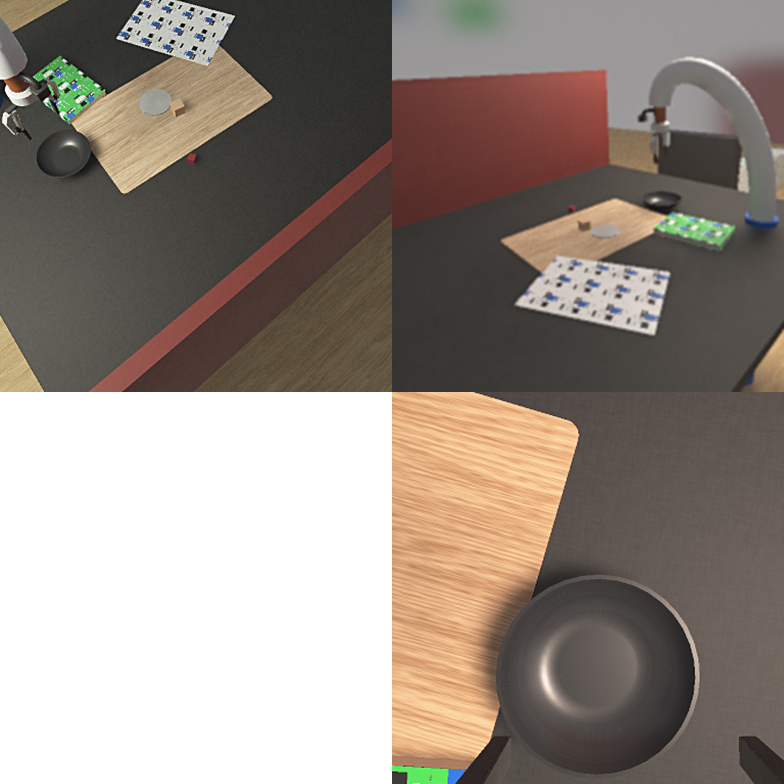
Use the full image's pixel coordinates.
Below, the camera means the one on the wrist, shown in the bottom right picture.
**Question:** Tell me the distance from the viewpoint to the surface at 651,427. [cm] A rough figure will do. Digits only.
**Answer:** 29

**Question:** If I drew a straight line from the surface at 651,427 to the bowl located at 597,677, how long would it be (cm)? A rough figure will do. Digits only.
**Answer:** 20

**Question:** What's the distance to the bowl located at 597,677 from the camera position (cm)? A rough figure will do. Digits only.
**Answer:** 29

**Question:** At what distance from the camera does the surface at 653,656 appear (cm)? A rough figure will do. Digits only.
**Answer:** 29

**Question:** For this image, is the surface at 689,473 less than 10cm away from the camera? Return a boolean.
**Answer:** false

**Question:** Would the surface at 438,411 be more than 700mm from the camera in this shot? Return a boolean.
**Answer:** false

